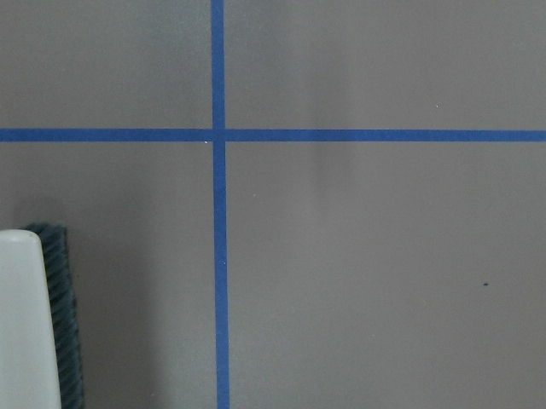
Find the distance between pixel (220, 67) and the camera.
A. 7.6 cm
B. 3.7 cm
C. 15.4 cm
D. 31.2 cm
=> D.
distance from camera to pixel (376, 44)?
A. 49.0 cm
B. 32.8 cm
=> B.
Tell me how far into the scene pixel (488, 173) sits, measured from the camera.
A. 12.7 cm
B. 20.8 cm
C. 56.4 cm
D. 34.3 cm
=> D.
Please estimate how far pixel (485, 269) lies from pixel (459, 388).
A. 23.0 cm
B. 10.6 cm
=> B.
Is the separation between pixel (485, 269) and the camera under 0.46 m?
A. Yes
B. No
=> A.
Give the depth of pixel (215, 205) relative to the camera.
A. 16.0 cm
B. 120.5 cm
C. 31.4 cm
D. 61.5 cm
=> C.
